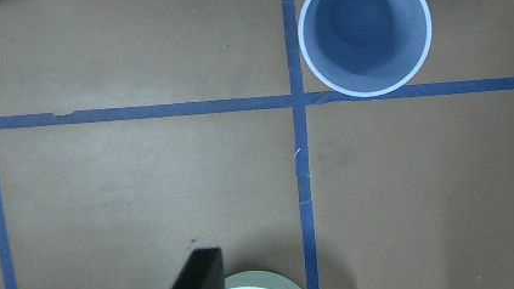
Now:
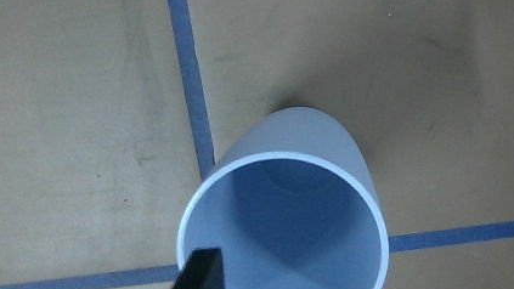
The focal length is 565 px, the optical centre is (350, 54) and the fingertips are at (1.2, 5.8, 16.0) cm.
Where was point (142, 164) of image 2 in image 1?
[243, 19]
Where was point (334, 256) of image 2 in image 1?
[386, 67]
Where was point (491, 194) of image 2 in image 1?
[492, 57]
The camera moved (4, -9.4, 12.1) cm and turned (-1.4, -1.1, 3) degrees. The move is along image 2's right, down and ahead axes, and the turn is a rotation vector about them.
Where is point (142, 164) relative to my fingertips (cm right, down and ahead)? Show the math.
Same point in image 1: (243, 19)
Lens distortion: small
With the camera's turn undone = (243, 19) rotated by (1.4, 1.1, -3) degrees = (252, 11)
Parallax in y = 11 - 164 = -153 px
Pixels from centre = 11 - 54 = -43 px
Depth = (focal length * move down - pixels from centre * move ahead) / parallax = (565 * (-9.4) - (-43) * 12.1) / (-153) = (-5311 - (-520.3)) / (-153) = -4790.7 / (-153) = 31.3 cm
Right of the camera = (x - centre x) * depth / focal length = (142 - 350) * 31.3 / 565 = -11.5 cm
Down from the camera = (y - centre y) * depth / focal length = (164 - 54) * 31.3 / 565 = 6.1 cm
Offset = (right, down, depth) - fingertips = (-11.5, 6.1, 31.3) - (1.2, 5.8, 16.0) = (-12.7, 0.3, 15.3) cm
Between the fingers? no
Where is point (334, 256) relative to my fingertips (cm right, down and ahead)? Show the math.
Same point in image 1: (386, 67)
Lens distortion: small
With the camera's turn undone = (386, 67) rotated by (1.4, 1.1, -3) degrees = (397, 51)
Parallax in y = 51 - 256 = -205 px
Pixels from centre = 51 - 54 = -3 px
Depth = (focal length * move down - pixels from centre * move ahead) / parallax = (565 * (-9.4) - (-3) * 12.1) / (-205) = (-5311 - (-36.3)) / (-205) = -5274.7 / (-205) = 25.7 cm
Right of the camera = (x - centre x) * depth / focal length = (334 - 350) * 25.7 / 565 = -0.7 cm
Down from the camera = (y - centre y) * depth / focal length = (256 - 54) * 25.7 / 565 = 9.2 cm
Offset = (right, down, depth) - fingertips = (-0.7, 9.2, 25.7) - (1.2, 5.8, 16.0) = (-1.9, 3.4, 9.7) cm
Between the fingers? no
